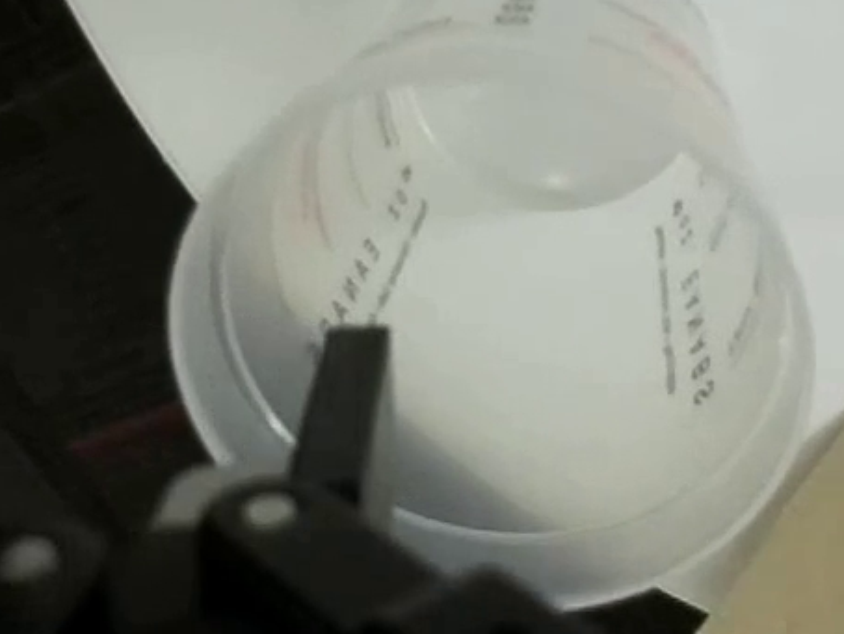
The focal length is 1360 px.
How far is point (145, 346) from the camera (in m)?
1.279
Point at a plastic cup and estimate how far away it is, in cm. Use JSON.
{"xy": [493, 198], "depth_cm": 30.3}
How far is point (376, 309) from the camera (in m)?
0.251
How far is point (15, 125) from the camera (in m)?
1.179
